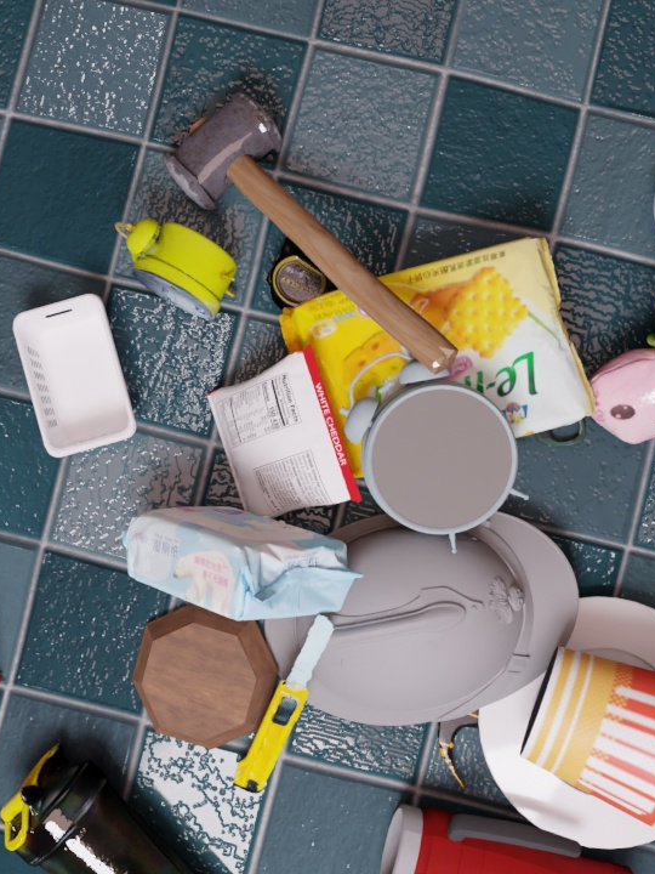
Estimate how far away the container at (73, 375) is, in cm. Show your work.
Endpoints: (54, 302), (94, 449)
True size ≈ 13.3 cm
Size in pixels = √((94 - 54)² + (449 - 302)²) = 152 px
Focal length ≈ 1110 px
Distance from the camera = focal length × true size / size in pixels = 1110 × 13.3 / 152 = 97.1 cm
